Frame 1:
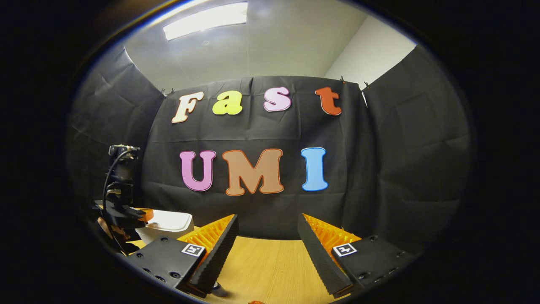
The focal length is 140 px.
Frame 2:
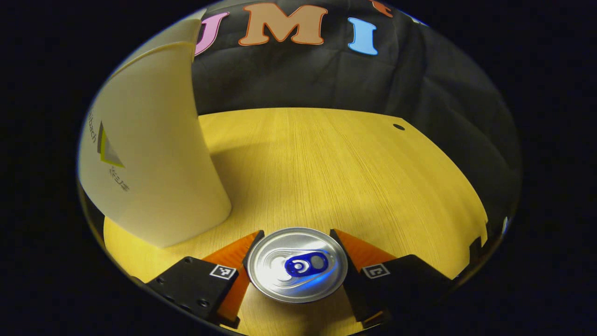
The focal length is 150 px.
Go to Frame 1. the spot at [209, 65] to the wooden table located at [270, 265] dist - 257.7 centimetres
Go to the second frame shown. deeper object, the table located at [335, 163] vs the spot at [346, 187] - the table located at [335, 163]
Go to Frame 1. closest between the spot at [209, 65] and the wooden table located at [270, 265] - the wooden table located at [270, 265]
